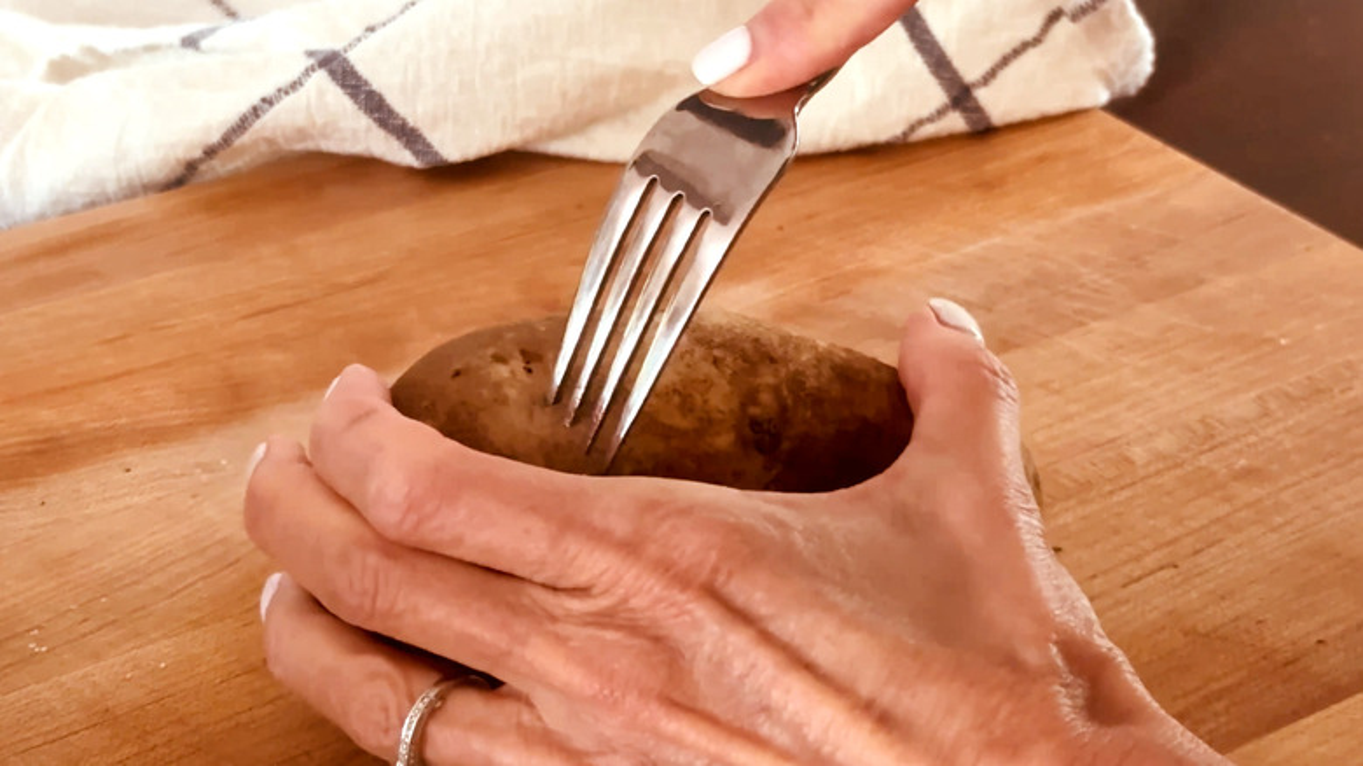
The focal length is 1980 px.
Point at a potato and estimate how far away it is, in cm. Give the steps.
Location: (687, 413)
Opposite edges: (394, 389), (911, 420)
Size in the image = sqrt((911 - 394)^2 + (420 - 389)^2) = 518 px
Physical size: about 10.1 cm
Distance from the camera = focal length * physical size / size in the image = 1980 * 10.1 / 518 = 38.6 cm
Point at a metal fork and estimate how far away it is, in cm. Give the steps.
Location: (701, 231)
Opposite edges: (568, 424), (834, 70)
Size in the image = sqrt((834 - 568)^2 + (424 - 70)^2) = 443 px
Physical size: about 8.6 cm
Distance from the camera = focal length * physical size / size in the image = 1980 * 8.6 / 443 = 38.4 cm
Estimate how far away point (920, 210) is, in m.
0.529
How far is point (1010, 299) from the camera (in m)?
0.496
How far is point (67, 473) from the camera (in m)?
0.441
